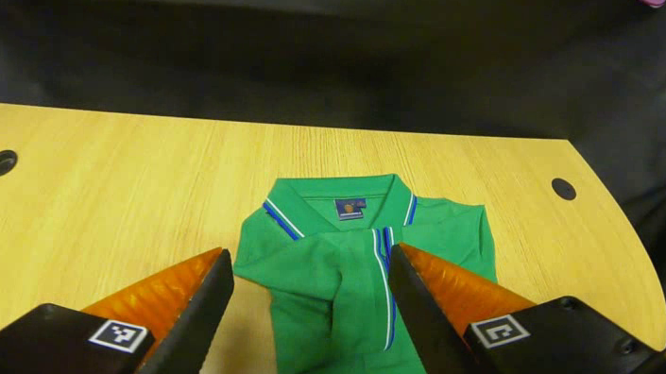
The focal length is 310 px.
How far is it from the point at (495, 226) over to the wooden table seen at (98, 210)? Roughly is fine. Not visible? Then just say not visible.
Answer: about 42 cm
